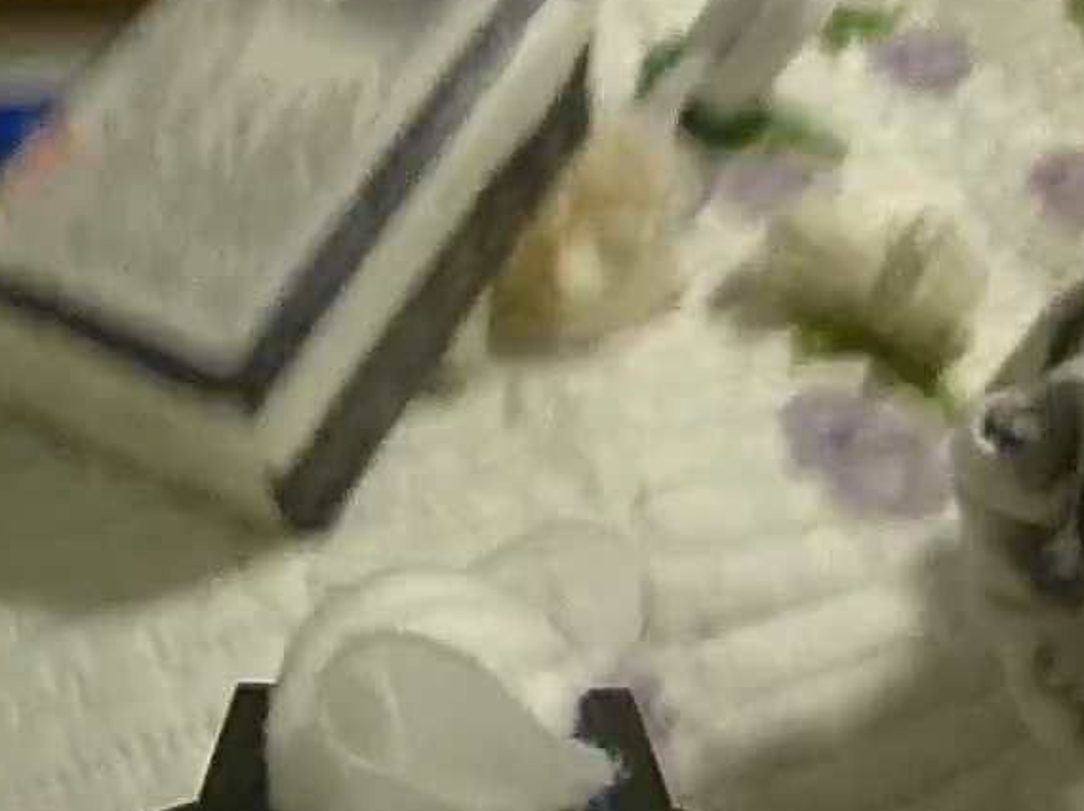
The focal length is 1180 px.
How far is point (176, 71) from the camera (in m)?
0.207
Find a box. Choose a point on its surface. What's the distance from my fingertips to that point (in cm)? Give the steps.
Where the fingertips would meet: pixel (421, 734), depth ≈ 13.1 cm
Box: pixel (271, 200), depth ≈ 18.9 cm
Forward = object depth - fingertip depth = 18.9 - 13.1 = 5.8 cm
Right of the fingertips ≈ -2.5 cm
Down from the fingertips ≈ -7.2 cm
Straight-line distance = √(forward² + right² + down²) = √(5.8² + (-2.5)² + (-7.2)²) = 9.6 cm
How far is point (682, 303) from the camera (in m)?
0.284
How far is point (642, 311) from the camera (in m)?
0.269
